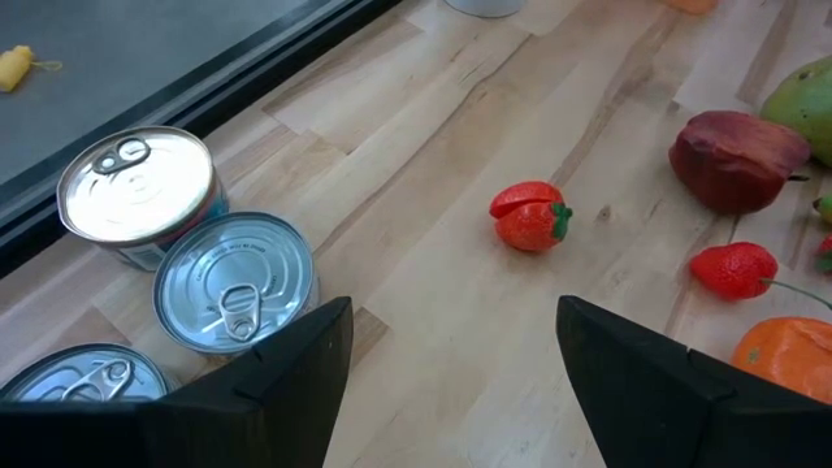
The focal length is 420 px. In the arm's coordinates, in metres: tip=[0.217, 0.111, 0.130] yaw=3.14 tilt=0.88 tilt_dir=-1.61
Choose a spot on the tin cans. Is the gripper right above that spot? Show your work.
Tin cans: pixel (234, 284)
Spot straight below the gripper: (426, 404)
Gap right in the image ≈ -0.107 m
Gap up in the image ≈ 0.057 m
Image right, in the arm's axes = (cos(yaw), sin(yaw)) = (cos(3.14), sin(3.14)) = (-1.000, 0.002)
Image up, in the arm's axes = (-sin(yaw), cos(yaw)) = (-0.002, -1.000)
Move = gap right × image right + gap up × image up = -0.107 × (-1.000, 0.002) + 0.057 × (-0.002, -1.000) = (0.107, -0.057) m
Goal = tip + move = (0.217, 0.111) + (0.107, -0.057) = (0.324, 0.054) m
Distance to move = √(0.107² + (-0.057)²) = 0.121 m
Lined up (within 0.02 m)? 0.121 ≥ 0.02, so no
